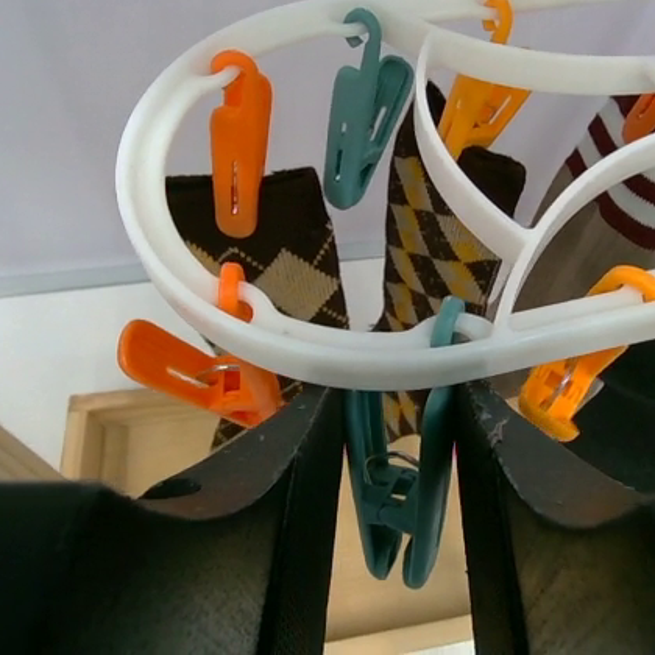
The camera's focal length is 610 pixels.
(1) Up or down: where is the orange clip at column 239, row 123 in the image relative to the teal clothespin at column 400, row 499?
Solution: Up
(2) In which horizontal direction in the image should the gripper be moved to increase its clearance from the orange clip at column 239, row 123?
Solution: Right
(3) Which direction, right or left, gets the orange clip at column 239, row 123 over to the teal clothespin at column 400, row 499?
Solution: Right
